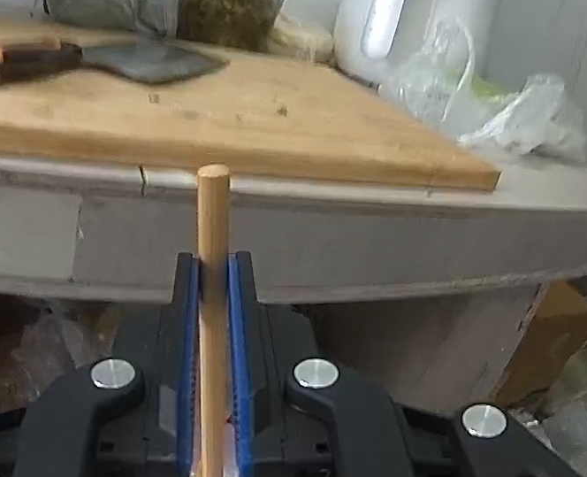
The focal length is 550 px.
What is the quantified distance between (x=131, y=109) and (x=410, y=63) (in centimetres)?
33.0

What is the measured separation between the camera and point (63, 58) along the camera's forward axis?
33.5 cm

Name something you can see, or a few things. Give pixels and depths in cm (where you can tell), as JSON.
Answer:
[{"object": "grey counter", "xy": [300, 229], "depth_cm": 32.9}, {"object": "wooden chopstick", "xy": [211, 371]}, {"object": "cutting board", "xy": [167, 114], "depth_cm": 32.1}]

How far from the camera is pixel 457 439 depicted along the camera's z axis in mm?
72

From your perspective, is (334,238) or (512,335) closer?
(334,238)

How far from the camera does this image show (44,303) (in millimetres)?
614

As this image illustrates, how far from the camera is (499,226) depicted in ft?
1.33

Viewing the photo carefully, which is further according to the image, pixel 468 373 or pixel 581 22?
pixel 581 22

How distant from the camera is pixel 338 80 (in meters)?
0.58

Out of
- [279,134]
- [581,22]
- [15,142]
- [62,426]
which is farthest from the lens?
[581,22]

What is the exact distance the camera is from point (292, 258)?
13.31 inches

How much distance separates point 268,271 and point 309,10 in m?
0.64

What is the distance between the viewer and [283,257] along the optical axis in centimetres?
33.5

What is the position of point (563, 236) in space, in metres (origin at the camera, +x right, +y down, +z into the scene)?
(0.247, 0.008, 0.455)

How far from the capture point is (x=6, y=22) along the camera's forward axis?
1.519 ft

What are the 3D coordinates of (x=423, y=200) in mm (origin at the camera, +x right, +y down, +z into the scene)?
(89, -24, 362)

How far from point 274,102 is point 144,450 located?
371mm

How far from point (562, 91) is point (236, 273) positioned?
1.726ft
